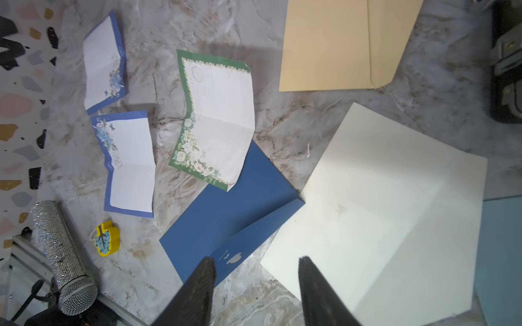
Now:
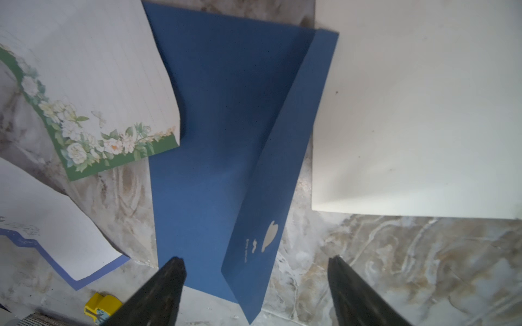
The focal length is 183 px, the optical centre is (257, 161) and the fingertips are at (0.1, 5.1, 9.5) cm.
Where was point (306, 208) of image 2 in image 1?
[257, 260]
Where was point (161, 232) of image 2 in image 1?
[183, 218]
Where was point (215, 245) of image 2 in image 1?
[203, 245]
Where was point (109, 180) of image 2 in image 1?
[182, 176]
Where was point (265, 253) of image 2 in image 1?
[227, 266]
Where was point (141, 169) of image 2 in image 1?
[201, 184]
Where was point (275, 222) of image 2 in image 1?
[241, 254]
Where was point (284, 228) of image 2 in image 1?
[242, 262]
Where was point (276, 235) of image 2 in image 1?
[237, 261]
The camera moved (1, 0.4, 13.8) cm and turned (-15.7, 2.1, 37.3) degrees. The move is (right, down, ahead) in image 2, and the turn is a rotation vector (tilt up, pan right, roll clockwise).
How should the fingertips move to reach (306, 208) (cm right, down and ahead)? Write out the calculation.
In image 1: (257, 260)
Lens distortion: small, but non-square pixels can throw off triangulation
Depth by eye ≈ 12.8 cm
Right of the camera ≈ 3.4 cm
Down from the camera ≈ 3.0 cm
Offset = (right, down, depth) - fingertips = (3.4, 3.0, 12.8) - (0.1, 5.1, 9.5) = (3.3, -2.1, 3.3) cm
Would closing now pinch that exact spot? no
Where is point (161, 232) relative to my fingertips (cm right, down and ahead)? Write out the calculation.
In image 1: (183, 218)
Lens distortion: small, but non-square pixels can throw off triangulation
Depth by eye ≈ 16.7 cm
Right of the camera ≈ -8.7 cm
Down from the camera ≈ 6.0 cm
Offset = (right, down, depth) - fingertips = (-8.7, 6.0, 16.7) - (0.1, 5.1, 9.5) = (-8.8, 0.9, 7.2) cm
Would closing now pinch that exact spot? no
